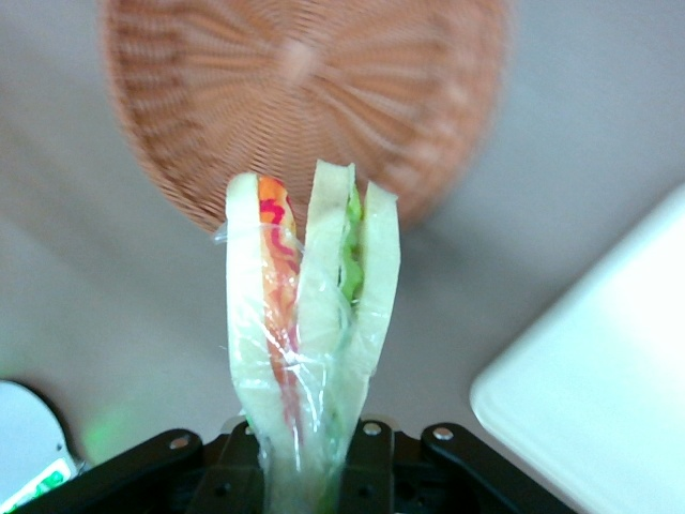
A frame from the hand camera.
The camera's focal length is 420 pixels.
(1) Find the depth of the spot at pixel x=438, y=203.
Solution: 13.1 in
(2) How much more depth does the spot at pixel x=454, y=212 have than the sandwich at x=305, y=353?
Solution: 8.8 in
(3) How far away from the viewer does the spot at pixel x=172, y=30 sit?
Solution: 13.2 in
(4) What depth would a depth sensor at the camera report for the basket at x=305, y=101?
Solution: 13.0 in
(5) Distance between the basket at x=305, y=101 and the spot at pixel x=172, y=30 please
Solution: 4.9 in
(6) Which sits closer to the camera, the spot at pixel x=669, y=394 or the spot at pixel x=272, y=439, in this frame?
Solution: the spot at pixel x=272, y=439
